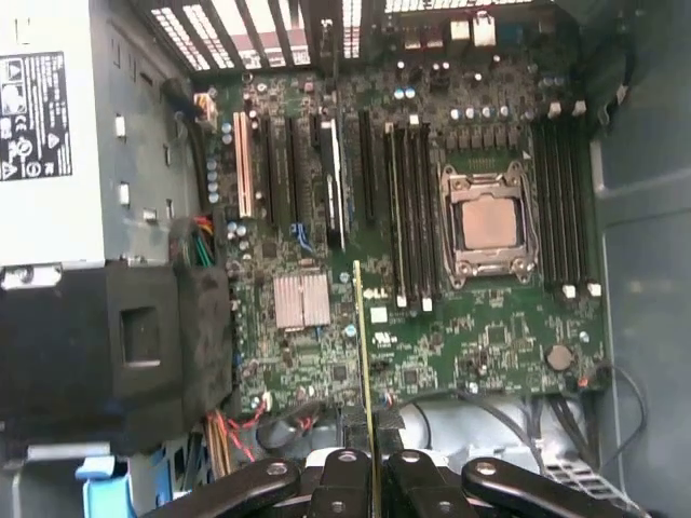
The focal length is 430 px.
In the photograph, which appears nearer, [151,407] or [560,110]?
[151,407]

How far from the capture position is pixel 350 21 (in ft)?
0.970

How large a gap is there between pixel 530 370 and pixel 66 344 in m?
0.331

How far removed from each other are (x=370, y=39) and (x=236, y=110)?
0.124 metres

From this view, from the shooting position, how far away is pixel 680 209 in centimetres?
26.6

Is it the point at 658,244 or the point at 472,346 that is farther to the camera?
the point at 472,346

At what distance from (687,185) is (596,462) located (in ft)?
0.784

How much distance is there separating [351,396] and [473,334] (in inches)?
4.50

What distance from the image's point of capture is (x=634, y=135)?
308mm

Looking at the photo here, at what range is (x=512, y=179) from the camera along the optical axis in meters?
0.352

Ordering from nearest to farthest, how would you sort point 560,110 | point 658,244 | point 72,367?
point 72,367 → point 658,244 → point 560,110

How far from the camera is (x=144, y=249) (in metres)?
0.259

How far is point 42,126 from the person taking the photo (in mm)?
215

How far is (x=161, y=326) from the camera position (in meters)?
0.234

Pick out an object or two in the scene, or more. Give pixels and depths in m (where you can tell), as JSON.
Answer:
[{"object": "ram", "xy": [364, 345]}, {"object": "CPU socket", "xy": [488, 226], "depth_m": 0.350}]

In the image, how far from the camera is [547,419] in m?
0.369

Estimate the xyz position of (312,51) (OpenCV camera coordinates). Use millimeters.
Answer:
(-24, -167, 332)

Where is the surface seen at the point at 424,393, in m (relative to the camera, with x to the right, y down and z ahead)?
(0.067, 0.105, 0.352)
